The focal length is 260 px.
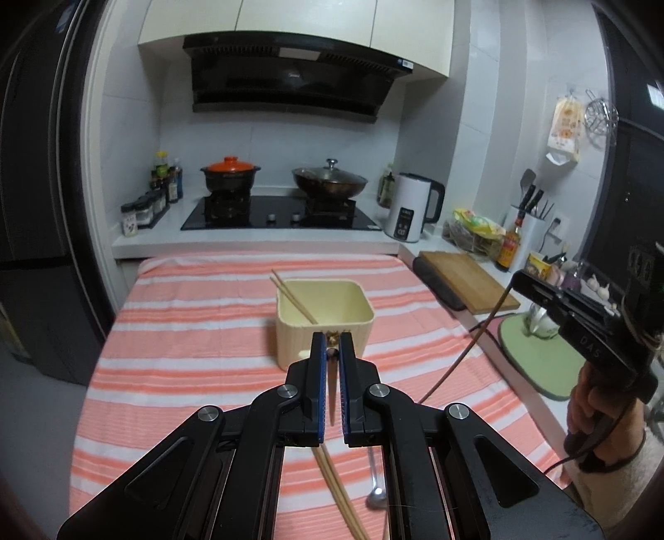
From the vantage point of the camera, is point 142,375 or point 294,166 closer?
point 142,375

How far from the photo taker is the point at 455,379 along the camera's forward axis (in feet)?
1.53

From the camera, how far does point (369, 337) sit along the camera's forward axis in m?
0.56

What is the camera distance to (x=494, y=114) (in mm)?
791

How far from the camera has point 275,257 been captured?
0.78 meters

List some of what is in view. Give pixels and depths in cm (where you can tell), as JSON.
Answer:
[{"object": "striped bench", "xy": [187, 332], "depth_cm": 48.1}, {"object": "cream holder", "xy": [324, 320]}]

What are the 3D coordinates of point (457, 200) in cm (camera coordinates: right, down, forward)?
(56.5, -32.8, 99.6)

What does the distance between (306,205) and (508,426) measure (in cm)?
109.7

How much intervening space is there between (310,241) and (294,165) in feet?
2.06

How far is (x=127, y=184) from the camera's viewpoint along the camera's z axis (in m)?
0.70

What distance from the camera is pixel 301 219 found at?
0.98 meters

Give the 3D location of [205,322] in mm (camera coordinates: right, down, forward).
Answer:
(-277, 107, 517)

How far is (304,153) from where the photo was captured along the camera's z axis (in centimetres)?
121.7

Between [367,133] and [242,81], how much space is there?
2.327 feet

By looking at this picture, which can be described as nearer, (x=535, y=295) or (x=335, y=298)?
(x=535, y=295)

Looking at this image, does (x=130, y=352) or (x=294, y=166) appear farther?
(x=294, y=166)

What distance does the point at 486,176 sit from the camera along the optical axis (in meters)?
0.93

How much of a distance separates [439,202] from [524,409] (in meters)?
0.74
